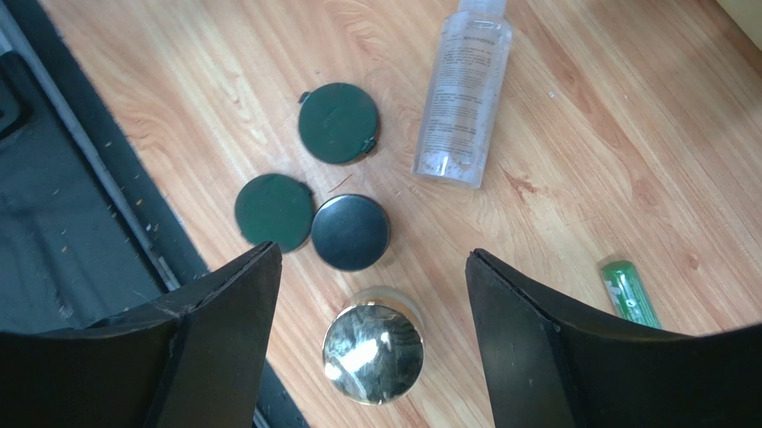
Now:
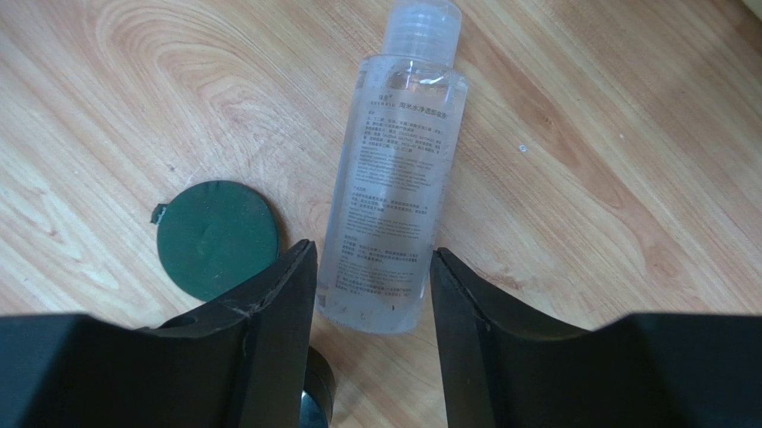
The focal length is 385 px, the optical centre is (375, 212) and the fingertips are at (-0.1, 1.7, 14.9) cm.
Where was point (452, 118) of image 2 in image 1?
[498, 47]
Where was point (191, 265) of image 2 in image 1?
[317, 133]
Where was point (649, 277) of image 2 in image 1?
[634, 203]
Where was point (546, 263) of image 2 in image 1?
[557, 177]
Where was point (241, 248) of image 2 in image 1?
[351, 126]
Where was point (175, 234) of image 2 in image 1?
[312, 111]
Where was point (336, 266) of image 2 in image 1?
[425, 139]
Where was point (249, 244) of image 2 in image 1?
[357, 124]
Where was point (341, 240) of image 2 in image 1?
[428, 123]
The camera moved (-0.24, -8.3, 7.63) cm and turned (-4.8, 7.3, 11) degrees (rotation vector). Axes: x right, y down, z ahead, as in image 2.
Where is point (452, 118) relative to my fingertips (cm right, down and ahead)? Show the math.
In image 1: (498, 47)
Lens distortion: small
Without the rotation = (498, 47) rotated by (4.8, -7.3, -11) degrees = (413, -4)
Disparity in y = -4 - 118 = -122 px
Pixels from centre = -4 - 212 = -216 px
Depth = (focal length · move down - pixels from centre · move ahead) / disparity = (385 · (-8.3) - (-216) · 7.63) / (-122) = (-3195.5 - (-1648.08)) / (-122) = -1547.42 / (-122) = 12.7 cm
Right of the camera = (x - centre x) · depth / focal length = (452 - 375) · 12.7 / 385 = 2.5 cm
Down from the camera = (y - centre y) · depth / focal length = (118 - 212) · 12.7 / 385 = -3.1 cm
From the fingertips = (right, down, depth) - fingertips = (2.5, -3.1, 12.7) - (-0.1, 1.7, 14.9) = (2.6, -4.8, -2.2) cm
Between the fingers? no
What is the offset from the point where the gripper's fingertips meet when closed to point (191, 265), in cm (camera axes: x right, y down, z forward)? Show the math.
In image 1: (317, 133)
Lens distortion: small
Without the rotation = (317, 133) rotated by (4.8, -7.3, -11) degrees = (246, 114)
Disparity in y = 114 - 265 = -151 px
Pixels from centre = 114 - 212 = -98 px
Depth = (focal length · move down - pixels from centre · move ahead) / disparity = (385 · (-8.3) - (-98) · 7.63) / (-151) = (-3195.5 - (-747.74)) / (-151) = -2447.76 / (-151) = 16.2 cm
Right of the camera = (x - centre x) · depth / focal length = (191 - 375) · 16.2 / 385 = -7.7 cm
Down from the camera = (y - centre y) · depth / focal length = (265 - 212) · 16.2 / 385 = 2.2 cm
From the fingertips = (right, down, depth) - fingertips = (-7.7, 2.2, 16.2) - (-0.1, 1.7, 14.9) = (-7.6, 0.5, 1.3) cm
Between the fingers? no
